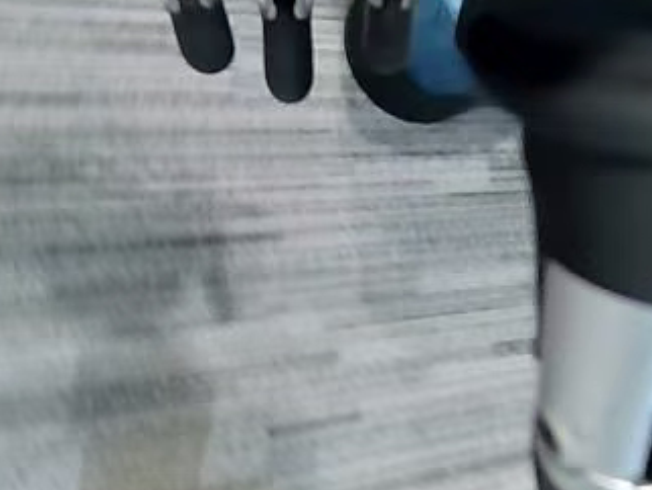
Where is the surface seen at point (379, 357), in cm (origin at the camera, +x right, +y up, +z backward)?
(5.5, -10.9, -61.6)

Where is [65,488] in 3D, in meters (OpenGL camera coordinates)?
(-0.211, -0.197, -0.532)

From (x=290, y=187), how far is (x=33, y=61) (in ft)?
0.815

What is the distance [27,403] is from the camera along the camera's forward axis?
0.525 meters

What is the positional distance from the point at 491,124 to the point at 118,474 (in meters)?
0.502

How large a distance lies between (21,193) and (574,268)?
0.540m

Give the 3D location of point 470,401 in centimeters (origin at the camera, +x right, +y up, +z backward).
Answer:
(15.2, -16.1, -64.6)

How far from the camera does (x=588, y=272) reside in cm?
6.5

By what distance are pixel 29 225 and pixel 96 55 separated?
15.9 centimetres

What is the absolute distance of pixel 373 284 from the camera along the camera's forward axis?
0.617 m

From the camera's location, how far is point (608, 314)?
67 mm

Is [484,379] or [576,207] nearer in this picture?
[576,207]

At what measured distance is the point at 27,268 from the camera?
0.526 metres

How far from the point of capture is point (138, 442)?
548 millimetres

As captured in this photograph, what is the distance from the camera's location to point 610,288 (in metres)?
0.065

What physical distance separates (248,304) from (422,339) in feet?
0.604

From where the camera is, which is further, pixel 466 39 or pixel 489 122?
pixel 489 122

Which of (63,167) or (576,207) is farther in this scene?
(63,167)

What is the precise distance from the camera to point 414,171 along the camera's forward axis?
2.088ft

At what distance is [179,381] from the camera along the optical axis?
55.9cm

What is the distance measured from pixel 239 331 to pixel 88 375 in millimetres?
130
